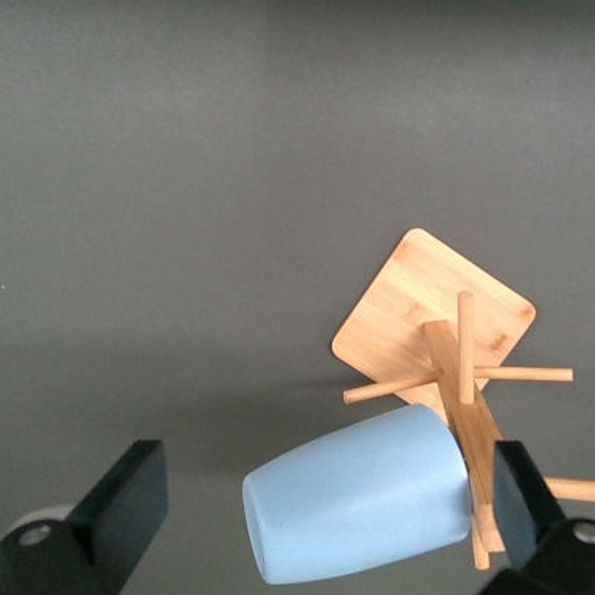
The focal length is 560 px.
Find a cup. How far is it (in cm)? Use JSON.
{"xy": [371, 493], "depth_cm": 27.7}
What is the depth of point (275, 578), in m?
0.271
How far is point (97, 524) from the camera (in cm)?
11.5
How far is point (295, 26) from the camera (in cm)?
56.4
